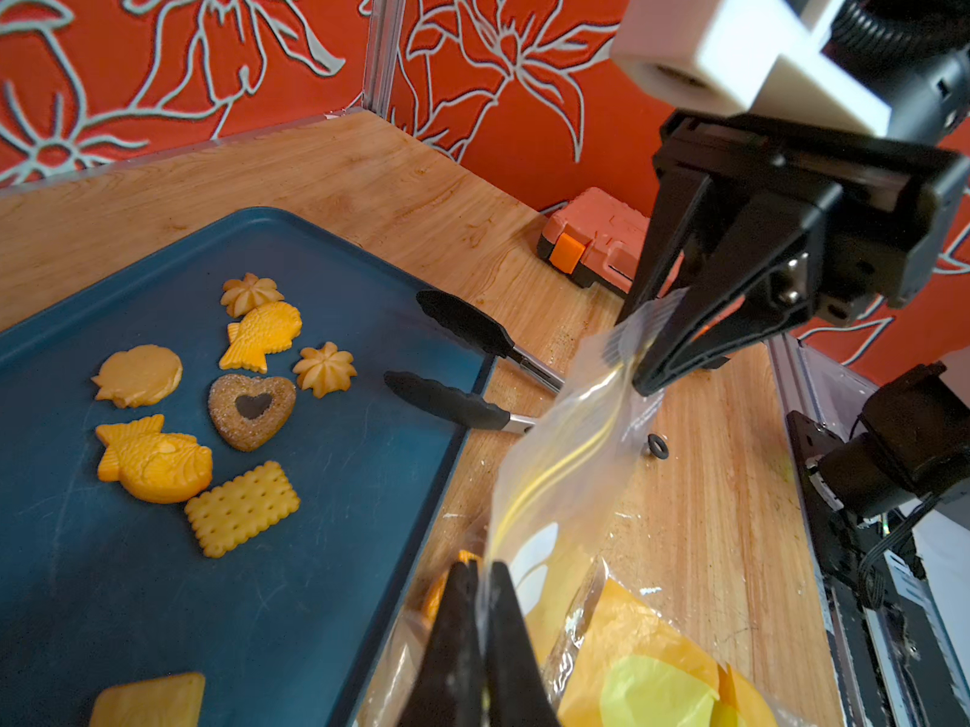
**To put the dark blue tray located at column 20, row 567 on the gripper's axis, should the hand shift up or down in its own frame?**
down

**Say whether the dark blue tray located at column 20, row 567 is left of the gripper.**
yes

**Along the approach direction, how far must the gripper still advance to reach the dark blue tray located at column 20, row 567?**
2.3 in

